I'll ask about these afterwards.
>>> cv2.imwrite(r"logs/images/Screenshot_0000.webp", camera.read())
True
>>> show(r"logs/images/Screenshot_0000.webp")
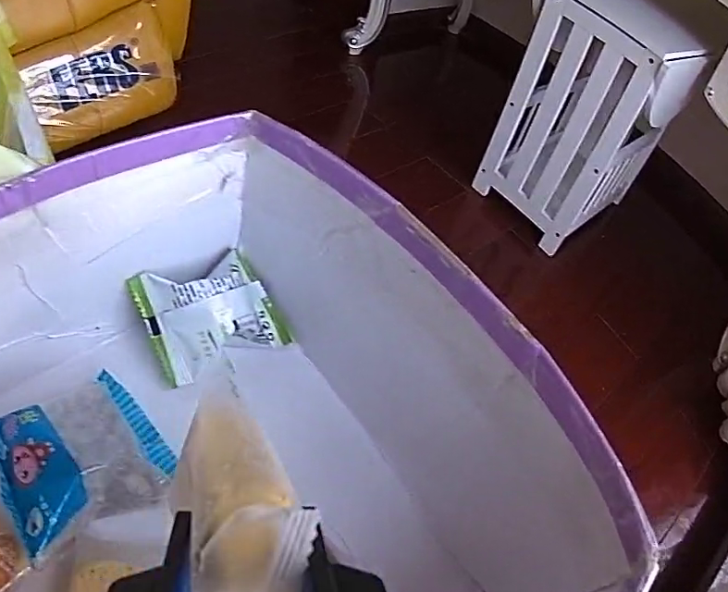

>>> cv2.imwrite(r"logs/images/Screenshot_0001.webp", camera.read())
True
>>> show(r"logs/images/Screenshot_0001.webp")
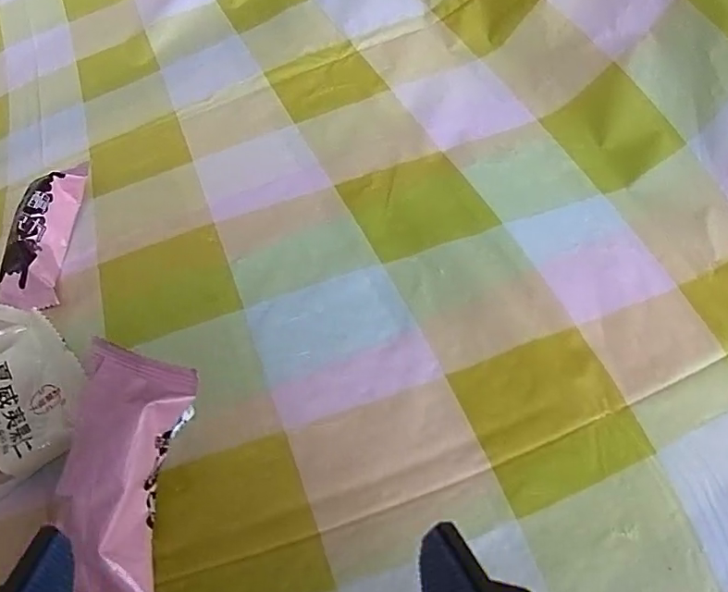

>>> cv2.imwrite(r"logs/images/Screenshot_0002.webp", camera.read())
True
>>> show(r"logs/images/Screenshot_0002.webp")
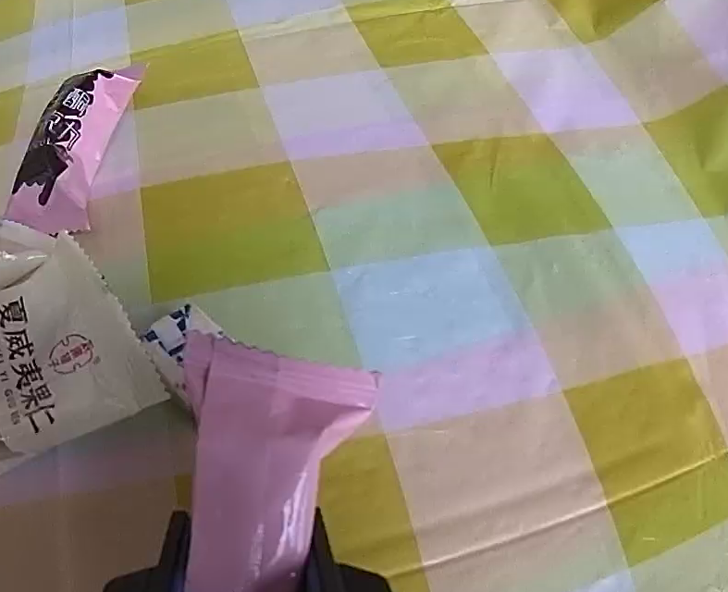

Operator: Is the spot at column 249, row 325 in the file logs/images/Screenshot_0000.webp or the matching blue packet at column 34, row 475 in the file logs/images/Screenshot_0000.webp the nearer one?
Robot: the matching blue packet at column 34, row 475 in the file logs/images/Screenshot_0000.webp
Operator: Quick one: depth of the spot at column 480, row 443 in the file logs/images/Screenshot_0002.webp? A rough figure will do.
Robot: 15 centimeters
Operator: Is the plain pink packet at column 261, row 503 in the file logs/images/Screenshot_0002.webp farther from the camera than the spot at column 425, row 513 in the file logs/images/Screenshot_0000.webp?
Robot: no
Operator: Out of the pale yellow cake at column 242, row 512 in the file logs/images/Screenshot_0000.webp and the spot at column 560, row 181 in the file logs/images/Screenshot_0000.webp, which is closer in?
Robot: the pale yellow cake at column 242, row 512 in the file logs/images/Screenshot_0000.webp
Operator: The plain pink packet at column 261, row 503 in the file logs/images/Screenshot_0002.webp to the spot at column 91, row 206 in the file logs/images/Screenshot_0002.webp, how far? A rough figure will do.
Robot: 14 centimeters
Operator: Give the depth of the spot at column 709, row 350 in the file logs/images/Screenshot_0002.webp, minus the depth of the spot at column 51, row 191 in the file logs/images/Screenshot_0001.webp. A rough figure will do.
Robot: -6 centimeters
